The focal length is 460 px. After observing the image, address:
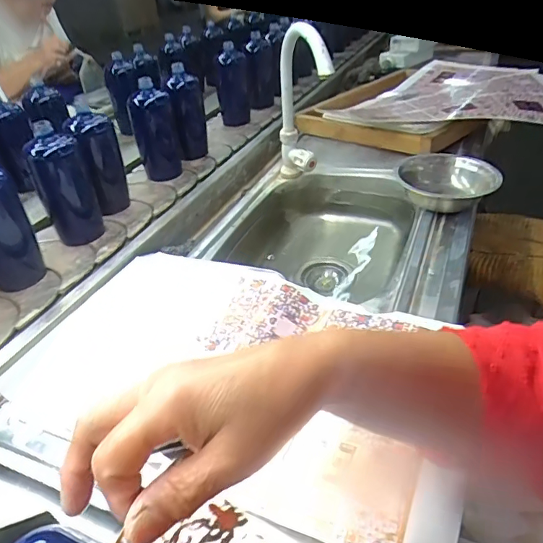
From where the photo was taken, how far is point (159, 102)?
34.57 inches

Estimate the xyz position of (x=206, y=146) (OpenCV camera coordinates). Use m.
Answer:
(-0.151, -0.292, 1.060)

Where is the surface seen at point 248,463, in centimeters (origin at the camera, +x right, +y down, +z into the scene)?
(-1.1, 8.7, 20.5)

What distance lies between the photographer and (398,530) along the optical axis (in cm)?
35.0

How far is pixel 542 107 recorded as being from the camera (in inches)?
37.88

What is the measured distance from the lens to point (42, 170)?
0.691 m

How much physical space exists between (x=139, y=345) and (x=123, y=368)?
0.038 meters

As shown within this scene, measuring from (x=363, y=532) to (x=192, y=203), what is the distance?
608 millimetres

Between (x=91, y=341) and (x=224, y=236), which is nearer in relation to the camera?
(x=91, y=341)

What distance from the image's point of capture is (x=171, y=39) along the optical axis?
134.5 centimetres

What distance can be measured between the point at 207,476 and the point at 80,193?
649 mm

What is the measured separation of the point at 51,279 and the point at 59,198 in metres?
0.133

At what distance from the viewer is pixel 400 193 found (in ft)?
2.896

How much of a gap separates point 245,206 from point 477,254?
0.556 metres

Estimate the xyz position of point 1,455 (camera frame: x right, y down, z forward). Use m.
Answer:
(-0.260, 0.177, 0.438)

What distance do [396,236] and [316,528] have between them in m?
0.570

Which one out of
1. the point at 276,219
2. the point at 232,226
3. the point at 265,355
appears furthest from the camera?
the point at 276,219

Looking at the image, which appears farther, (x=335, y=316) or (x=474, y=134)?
(x=474, y=134)

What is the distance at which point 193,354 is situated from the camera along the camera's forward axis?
53.9 cm

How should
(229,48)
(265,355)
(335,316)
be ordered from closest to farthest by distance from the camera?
(265,355)
(335,316)
(229,48)

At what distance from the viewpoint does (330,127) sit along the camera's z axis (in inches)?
44.40

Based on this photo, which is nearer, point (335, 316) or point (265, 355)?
point (265, 355)

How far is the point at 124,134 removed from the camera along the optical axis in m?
1.225
